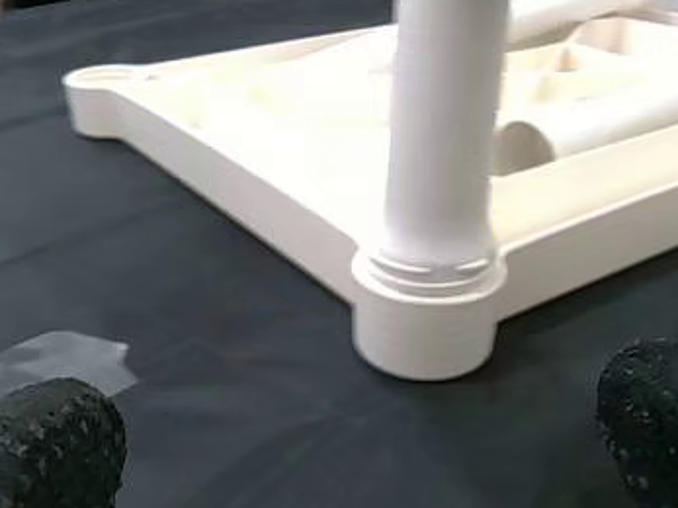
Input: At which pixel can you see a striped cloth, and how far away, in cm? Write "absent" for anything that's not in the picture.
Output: absent
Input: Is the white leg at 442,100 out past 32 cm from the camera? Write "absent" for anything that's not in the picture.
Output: No.
